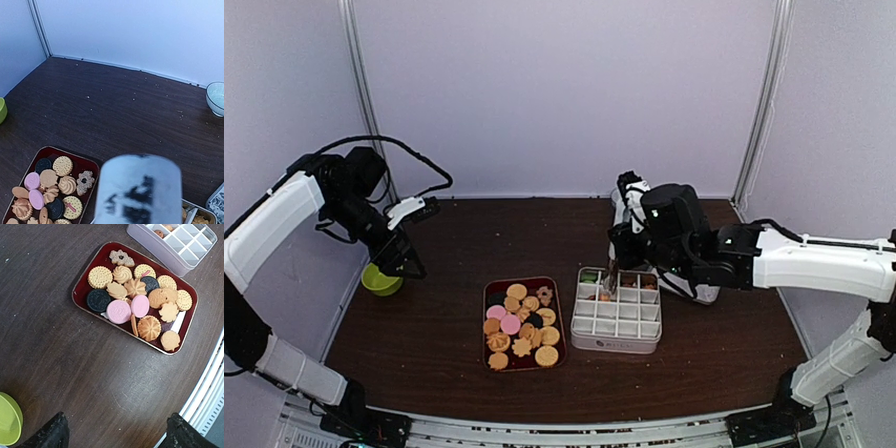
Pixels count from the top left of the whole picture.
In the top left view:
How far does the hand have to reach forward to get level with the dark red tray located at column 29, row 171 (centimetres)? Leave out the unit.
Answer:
18.1
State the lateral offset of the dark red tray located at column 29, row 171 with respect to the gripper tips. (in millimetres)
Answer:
244 to the left
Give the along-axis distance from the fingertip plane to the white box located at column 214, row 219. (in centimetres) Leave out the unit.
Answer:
7.9
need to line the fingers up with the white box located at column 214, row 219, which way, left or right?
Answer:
right
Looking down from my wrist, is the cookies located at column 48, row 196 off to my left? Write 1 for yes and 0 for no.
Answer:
1
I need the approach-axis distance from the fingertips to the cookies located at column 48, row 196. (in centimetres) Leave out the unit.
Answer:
12.8
